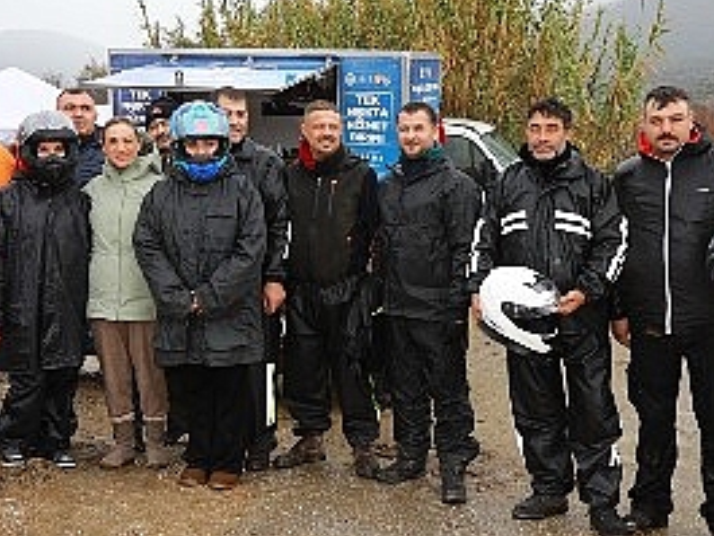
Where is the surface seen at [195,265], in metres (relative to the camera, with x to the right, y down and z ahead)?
(-0.76, -0.02, 5.02)

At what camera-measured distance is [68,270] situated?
5218 mm

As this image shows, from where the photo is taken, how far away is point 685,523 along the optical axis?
4.81 m

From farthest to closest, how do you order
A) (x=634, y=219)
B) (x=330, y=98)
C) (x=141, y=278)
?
(x=330, y=98) > (x=141, y=278) > (x=634, y=219)

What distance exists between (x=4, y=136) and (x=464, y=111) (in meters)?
5.21

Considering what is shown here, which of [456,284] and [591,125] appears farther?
[591,125]

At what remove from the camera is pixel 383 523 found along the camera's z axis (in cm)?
480

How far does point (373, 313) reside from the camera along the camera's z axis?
5.45 m

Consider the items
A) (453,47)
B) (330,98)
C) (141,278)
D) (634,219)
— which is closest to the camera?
(634,219)

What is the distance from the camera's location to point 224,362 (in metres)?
5.00

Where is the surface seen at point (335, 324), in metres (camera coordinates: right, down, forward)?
(-0.11, 0.28, 5.30)

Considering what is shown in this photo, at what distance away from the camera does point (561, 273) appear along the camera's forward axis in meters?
4.55

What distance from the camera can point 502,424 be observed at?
22.1 ft

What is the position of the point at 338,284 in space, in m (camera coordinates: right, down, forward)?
(-0.09, 0.08, 5.27)

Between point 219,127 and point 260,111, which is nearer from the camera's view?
point 219,127

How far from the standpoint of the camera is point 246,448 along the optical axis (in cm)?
544

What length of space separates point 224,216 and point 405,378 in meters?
1.17

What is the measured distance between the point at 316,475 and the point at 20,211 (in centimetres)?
197

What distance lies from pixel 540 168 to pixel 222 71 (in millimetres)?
4735

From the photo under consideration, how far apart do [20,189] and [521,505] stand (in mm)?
2817

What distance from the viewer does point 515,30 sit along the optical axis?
12448 millimetres

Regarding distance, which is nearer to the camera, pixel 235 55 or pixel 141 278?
pixel 141 278

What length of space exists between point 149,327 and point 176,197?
2.32ft
